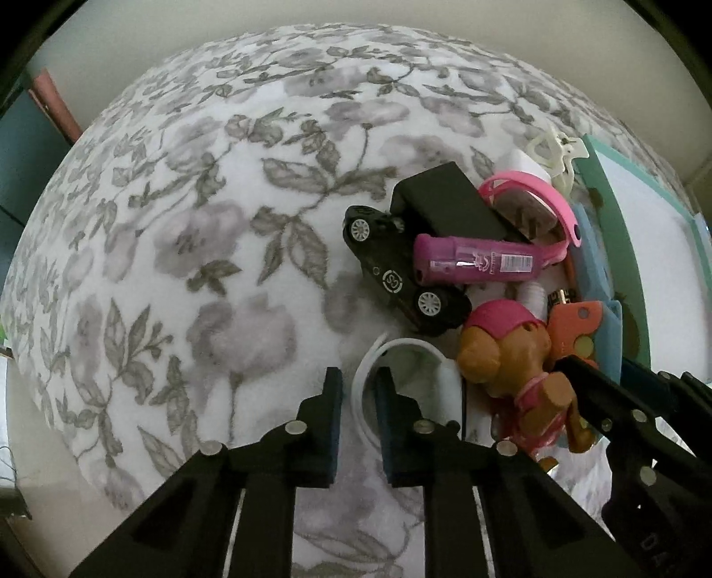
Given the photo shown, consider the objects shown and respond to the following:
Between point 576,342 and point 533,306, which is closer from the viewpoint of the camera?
point 576,342

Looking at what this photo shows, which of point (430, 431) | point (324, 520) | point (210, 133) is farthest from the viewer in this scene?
point (210, 133)

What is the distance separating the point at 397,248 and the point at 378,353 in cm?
4.7

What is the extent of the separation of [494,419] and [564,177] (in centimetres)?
17.0

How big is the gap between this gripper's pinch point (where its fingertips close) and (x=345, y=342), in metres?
0.02

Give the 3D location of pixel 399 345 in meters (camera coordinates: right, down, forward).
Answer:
(0.021, 0.019, 0.126)

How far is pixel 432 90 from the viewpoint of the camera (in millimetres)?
197

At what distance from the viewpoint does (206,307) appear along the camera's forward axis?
0.14m

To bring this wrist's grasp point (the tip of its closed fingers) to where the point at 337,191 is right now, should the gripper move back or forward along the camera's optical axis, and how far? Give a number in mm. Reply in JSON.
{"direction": "forward", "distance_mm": 30}

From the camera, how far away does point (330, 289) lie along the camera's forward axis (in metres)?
0.14

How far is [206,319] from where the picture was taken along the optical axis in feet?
0.46

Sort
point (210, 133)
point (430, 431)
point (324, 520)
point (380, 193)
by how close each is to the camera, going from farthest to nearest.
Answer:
point (210, 133) > point (380, 193) > point (324, 520) > point (430, 431)

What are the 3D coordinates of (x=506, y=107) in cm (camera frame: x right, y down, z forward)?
(15.6, -20.4, 19.3)

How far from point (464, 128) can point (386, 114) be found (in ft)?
0.22

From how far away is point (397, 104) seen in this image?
18.9 centimetres

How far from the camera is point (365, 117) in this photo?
0.601 ft

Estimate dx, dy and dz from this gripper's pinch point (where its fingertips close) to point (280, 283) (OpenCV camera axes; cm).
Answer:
(-4.0, -4.7, 1.3)

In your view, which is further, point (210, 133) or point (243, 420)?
point (210, 133)

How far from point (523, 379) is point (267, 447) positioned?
90 millimetres

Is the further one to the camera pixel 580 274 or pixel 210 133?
pixel 210 133

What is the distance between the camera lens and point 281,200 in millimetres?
159

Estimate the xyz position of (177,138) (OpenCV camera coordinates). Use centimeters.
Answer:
(-17.7, -16.7, 19.1)

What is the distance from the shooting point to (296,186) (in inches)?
6.40

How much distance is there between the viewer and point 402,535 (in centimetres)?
10.3

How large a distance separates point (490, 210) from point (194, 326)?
0.574ft

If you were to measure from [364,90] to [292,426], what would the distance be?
0.27 meters

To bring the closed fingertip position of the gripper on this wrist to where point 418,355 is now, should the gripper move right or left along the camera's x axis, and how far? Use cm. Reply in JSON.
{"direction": "right", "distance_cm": 3.1}
